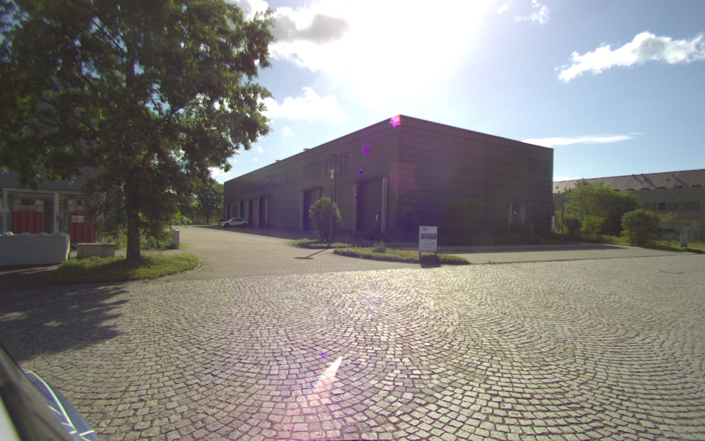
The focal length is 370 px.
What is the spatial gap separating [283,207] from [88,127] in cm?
4431

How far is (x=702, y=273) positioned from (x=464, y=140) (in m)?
23.3

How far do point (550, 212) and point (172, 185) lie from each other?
42.6 metres

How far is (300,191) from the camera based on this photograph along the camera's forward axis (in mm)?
48538

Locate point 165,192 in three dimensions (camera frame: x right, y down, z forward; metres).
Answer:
(-5.27, -0.75, 10.64)

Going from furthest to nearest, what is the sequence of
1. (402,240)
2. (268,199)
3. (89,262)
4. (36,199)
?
(268,199)
(402,240)
(36,199)
(89,262)

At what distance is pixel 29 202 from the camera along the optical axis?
14505 mm

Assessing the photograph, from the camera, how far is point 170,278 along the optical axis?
30.1ft

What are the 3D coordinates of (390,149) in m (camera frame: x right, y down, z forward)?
(3.81, -5.86, 31.80)

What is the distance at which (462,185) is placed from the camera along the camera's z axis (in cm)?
3495

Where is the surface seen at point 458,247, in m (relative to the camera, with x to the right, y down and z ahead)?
(7.45, 1.82, 24.40)

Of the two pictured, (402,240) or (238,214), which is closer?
(402,240)

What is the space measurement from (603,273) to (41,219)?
20623 millimetres

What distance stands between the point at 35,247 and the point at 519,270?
49.5ft

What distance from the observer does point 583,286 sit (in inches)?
386

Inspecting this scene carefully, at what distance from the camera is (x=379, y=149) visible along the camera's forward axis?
110 ft

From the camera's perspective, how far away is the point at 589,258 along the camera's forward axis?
19072mm

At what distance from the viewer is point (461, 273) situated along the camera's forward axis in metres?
11.7

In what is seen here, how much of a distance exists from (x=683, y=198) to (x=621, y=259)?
76416 mm

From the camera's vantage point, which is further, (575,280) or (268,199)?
(268,199)

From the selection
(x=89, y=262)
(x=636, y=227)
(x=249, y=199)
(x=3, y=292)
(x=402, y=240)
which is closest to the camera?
(x=3, y=292)

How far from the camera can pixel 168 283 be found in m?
8.46

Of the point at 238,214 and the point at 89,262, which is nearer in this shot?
the point at 89,262
